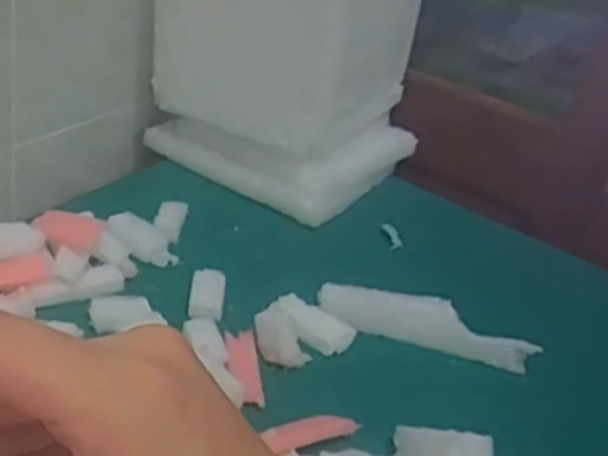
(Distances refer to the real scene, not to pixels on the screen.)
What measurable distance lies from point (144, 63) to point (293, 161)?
212mm

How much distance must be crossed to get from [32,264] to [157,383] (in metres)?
0.519

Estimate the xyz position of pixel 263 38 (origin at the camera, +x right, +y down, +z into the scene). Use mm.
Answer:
(-40, -184, 797)

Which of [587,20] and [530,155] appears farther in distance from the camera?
[587,20]

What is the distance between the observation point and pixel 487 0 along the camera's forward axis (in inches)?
40.16

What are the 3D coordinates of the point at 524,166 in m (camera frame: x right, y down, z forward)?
(0.233, -0.068, 0.944)

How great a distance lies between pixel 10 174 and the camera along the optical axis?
0.799m

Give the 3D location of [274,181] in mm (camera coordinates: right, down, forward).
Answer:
(-33, -49, 875)

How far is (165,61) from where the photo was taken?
0.866 metres

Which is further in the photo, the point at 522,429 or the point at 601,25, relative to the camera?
the point at 601,25

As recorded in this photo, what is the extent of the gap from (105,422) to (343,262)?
2.150ft

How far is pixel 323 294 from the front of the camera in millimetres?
747

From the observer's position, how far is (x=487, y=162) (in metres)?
0.978

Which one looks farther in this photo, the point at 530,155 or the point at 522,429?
the point at 530,155

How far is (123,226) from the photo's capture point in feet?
2.456

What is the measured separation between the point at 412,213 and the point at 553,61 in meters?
0.404

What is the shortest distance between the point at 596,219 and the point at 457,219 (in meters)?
0.138

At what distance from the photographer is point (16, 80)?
76.3cm

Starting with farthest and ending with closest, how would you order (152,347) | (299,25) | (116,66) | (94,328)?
(116,66)
(299,25)
(94,328)
(152,347)

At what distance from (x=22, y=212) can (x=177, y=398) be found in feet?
2.286

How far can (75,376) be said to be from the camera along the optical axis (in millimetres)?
177

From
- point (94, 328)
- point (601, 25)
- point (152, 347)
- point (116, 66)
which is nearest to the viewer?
point (152, 347)

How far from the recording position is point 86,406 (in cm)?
17.6
